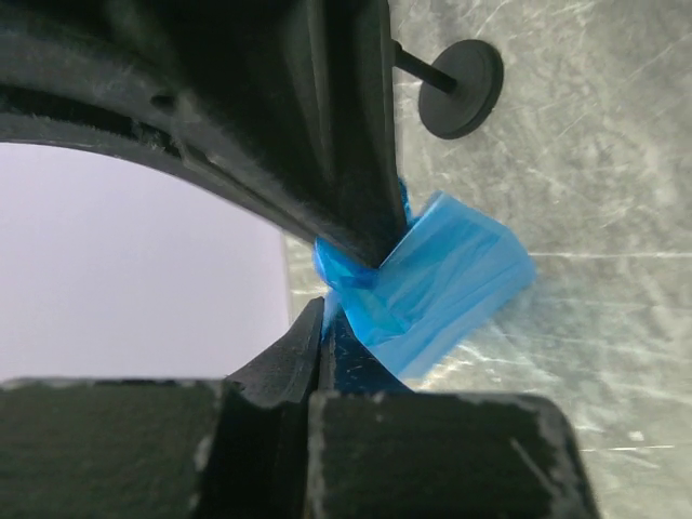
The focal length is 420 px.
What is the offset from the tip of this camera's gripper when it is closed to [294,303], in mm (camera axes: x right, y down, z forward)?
(-79, 52, 574)

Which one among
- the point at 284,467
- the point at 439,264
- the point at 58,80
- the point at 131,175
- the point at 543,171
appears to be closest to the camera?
the point at 284,467

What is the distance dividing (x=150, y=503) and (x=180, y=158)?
96 mm

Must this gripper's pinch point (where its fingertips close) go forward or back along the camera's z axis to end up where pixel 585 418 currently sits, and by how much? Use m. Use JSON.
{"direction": "forward", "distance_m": 0.201}

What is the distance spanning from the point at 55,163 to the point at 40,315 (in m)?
0.219

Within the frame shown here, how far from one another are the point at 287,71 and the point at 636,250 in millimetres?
341

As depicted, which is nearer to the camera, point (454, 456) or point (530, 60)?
point (454, 456)

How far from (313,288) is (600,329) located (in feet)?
1.405

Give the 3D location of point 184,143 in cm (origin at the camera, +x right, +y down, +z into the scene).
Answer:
(-3.8, -2.9, 10.1)

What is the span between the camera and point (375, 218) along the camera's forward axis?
0.117 meters

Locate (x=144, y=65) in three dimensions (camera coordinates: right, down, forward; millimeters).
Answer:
(-36, -35, 75)

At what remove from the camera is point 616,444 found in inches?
13.05

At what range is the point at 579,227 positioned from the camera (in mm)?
370

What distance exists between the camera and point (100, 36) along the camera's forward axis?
0.070 meters

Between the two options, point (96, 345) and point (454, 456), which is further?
point (96, 345)

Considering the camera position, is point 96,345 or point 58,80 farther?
point 96,345

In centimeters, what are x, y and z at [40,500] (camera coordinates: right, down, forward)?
(-2.1, 1.6, 2.9)

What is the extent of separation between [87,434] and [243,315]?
69.3 cm

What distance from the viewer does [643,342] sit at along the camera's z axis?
0.324 m

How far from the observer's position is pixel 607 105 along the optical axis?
36.1 cm

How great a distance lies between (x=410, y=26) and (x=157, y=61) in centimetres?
57.8

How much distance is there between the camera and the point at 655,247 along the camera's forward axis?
32.4 cm

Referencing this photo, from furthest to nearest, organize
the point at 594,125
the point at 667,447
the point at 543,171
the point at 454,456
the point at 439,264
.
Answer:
the point at 543,171, the point at 594,125, the point at 667,447, the point at 439,264, the point at 454,456

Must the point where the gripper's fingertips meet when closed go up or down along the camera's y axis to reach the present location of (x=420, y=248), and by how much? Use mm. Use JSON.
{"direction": "up", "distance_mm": 22}

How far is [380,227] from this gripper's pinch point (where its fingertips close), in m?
0.044

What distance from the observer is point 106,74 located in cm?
7.6

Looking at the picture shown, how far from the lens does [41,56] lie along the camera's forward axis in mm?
72
